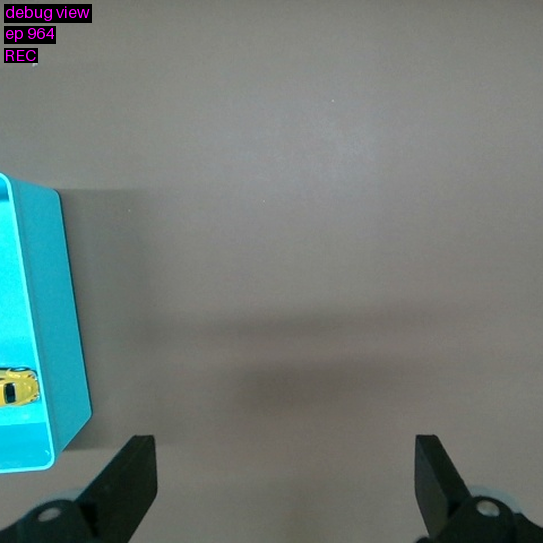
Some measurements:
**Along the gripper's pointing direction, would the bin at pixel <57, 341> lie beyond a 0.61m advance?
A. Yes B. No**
B.

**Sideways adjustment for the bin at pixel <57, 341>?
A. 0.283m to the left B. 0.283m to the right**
A.

